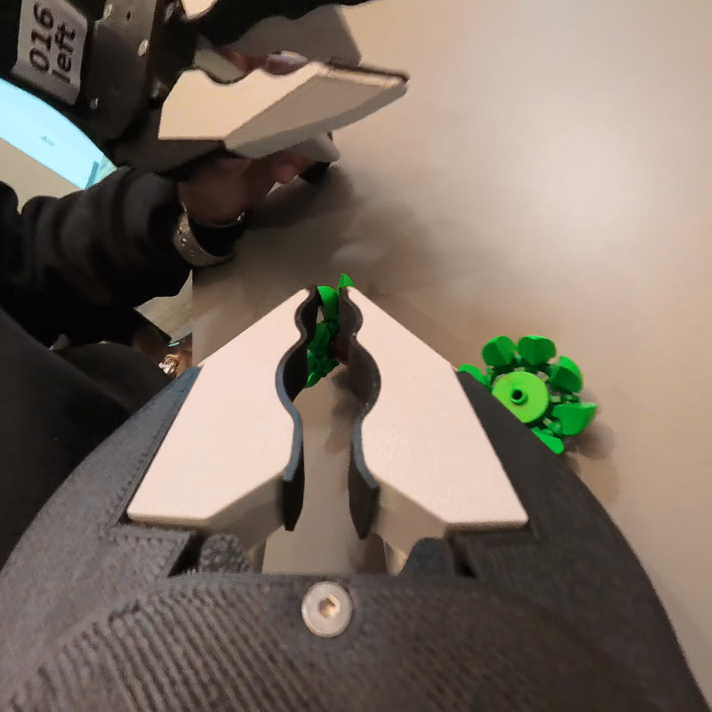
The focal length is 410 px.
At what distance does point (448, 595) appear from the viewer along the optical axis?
5.5 centimetres

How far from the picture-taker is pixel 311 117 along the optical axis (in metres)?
0.12

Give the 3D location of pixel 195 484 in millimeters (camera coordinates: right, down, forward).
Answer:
(-27, 21, 69)

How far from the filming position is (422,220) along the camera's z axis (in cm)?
19.5

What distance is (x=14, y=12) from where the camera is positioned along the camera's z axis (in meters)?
0.14

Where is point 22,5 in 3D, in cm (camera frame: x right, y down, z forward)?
(-13.0, -13.6, 14.0)

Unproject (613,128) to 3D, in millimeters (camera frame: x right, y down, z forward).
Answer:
(97, -88, 157)

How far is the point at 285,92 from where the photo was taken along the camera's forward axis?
121mm

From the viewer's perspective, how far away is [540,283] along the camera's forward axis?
0.498 ft

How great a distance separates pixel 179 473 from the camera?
70mm

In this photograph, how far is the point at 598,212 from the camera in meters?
0.15

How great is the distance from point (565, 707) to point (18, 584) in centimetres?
6.8

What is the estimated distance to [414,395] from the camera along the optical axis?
8.9 cm

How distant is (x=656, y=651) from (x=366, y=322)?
80 mm

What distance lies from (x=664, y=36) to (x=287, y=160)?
6.41 inches

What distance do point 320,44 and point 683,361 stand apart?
0.17 metres

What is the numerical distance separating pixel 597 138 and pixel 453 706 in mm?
186

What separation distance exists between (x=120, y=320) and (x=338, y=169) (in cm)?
24.8
